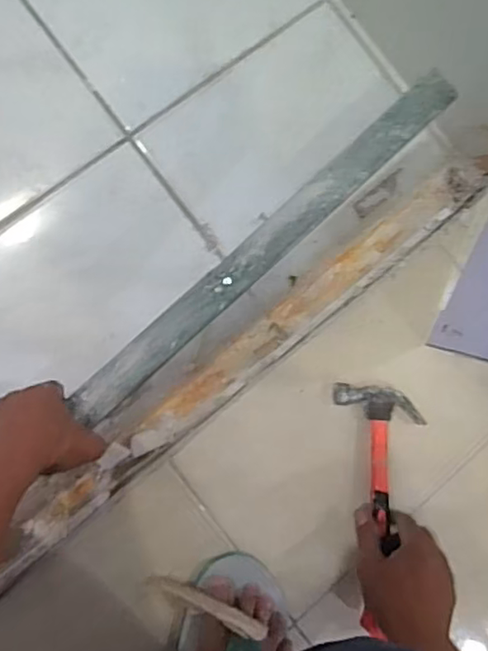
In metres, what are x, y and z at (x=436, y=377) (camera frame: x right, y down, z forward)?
(0.219, 0.059, 0.677)

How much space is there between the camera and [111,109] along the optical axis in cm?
65.7

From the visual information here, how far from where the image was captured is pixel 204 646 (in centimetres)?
60.6

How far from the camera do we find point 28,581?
616 millimetres

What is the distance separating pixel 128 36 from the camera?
663mm

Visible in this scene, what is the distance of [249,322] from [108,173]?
0.766ft

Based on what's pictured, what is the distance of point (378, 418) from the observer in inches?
25.77

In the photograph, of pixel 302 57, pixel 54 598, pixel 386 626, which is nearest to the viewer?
pixel 386 626

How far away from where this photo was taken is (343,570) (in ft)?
2.17

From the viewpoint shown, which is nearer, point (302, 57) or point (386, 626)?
point (386, 626)

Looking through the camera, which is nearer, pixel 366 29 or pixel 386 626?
pixel 386 626

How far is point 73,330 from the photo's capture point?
65.0 centimetres

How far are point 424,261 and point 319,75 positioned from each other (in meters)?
0.26

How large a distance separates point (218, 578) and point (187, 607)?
40 mm

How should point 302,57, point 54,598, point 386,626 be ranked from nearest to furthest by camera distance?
1. point 386,626
2. point 54,598
3. point 302,57

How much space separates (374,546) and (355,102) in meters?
0.50

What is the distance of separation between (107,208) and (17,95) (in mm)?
160

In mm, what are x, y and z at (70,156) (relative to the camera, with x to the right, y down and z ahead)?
(-196, -191, 651)

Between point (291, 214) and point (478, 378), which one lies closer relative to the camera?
point (291, 214)

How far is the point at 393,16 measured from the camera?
67.2cm

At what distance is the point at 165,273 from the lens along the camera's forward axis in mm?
666

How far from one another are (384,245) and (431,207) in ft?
0.25

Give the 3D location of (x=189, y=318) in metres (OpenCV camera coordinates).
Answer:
(-0.052, -0.008, 0.562)
